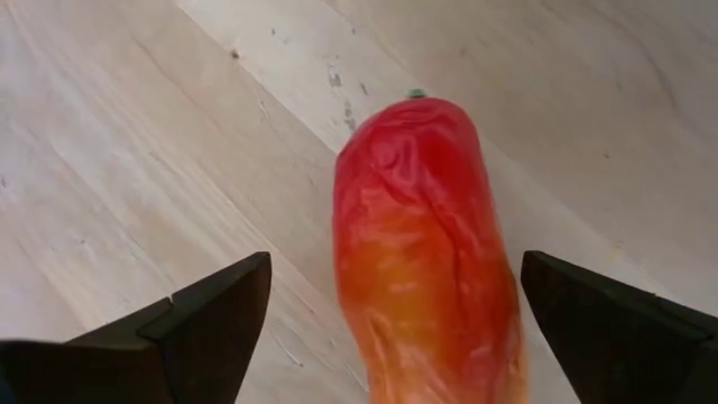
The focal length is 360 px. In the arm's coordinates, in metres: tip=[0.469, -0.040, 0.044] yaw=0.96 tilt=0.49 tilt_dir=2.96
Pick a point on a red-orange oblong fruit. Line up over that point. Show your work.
Red-orange oblong fruit: at (427, 286)
Where the gripper would land: (396, 264)
Error right in the picture ≈ 0.010 m
Error up in the picture ≈ -0.005 m
Picture right, in the arm's axes = (cos(yaw), sin(yaw)) = (cos(0.96), sin(0.96)) = (0.574, 0.819)
Picture up, in the arm's axes = (-sin(yaw), cos(yaw)) = (-0.819, 0.574)
Move = error right * picture right + error up * picture up = 0.010 * (0.574, 0.819) + (-0.005) * (-0.819, 0.574) = (0.010, 0.005) m
Goal = tip + move = (0.469, -0.040) + (0.010, 0.005) = (0.479, -0.035) m
Length of the move = sqrt(0.010^2 + 0.005^2) = 0.011 m
Lined up to begin with (within 0.02 m)? 0.011 < 0.02, so yes
